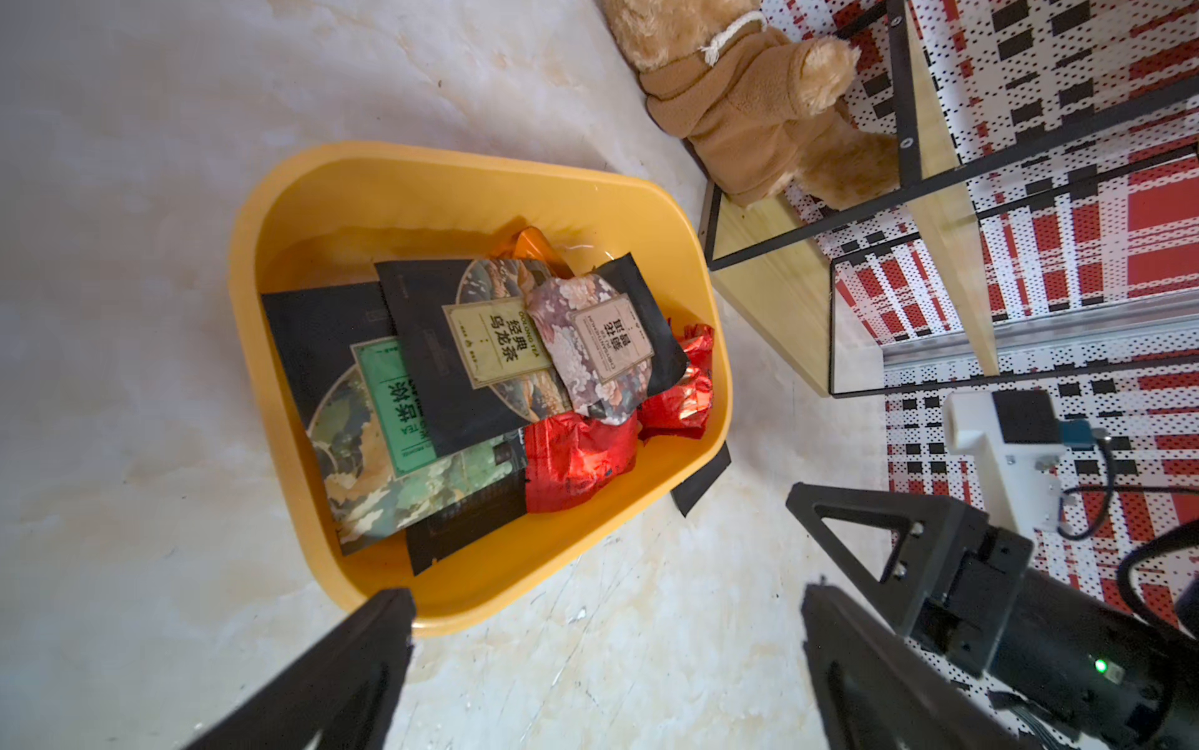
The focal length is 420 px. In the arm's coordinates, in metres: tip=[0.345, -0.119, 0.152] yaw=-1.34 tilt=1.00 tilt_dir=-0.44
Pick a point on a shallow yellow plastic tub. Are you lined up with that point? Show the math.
Shallow yellow plastic tub: at (356, 204)
Where the gripper would land if lowered straight down: (412, 551)
Offset right in the picture ≈ -0.040 m
Offset up in the picture ≈ 0.131 m
Picture right, in the arm's axes = (cos(yaw), sin(yaw)) = (cos(-1.34), sin(-1.34)) = (0.229, -0.973)
Picture up, in the arm's axes = (-sin(yaw), cos(yaw)) = (0.973, 0.229)
Move = offset right × picture right + offset up × picture up = -0.040 × (0.229, -0.973) + 0.131 × (0.973, 0.229) = (0.118, 0.069) m
Target = tip + move = (0.345, -0.119) + (0.118, 0.069) = (0.463, -0.050) m
Distance to move = √(0.118² + 0.069²) = 0.137 m
Lined up (within 0.02 m)? 0.137 ≥ 0.02, so no
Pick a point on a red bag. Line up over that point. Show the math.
Red bag: at (576, 449)
Where the gripper would land if lowered straight down: (412, 551)
Offset right in the picture ≈ 0.065 m
Offset up in the picture ≈ 0.042 m
Picture right, in the arm's axes = (cos(yaw), sin(yaw)) = (cos(-1.34), sin(-1.34)) = (0.229, -0.973)
Picture up, in the arm's axes = (-sin(yaw), cos(yaw)) = (0.973, 0.229)
Move = offset right × picture right + offset up × picture up = 0.065 × (0.229, -0.973) + 0.042 × (0.973, 0.229) = (0.056, -0.054) m
Target = tip + move = (0.345, -0.119) + (0.056, -0.054) = (0.401, -0.173) m
Distance to move = √(0.056² + (-0.054)²) = 0.078 m
Lined up to begin with (within 0.02 m)? 0.078 ≥ 0.02, so no
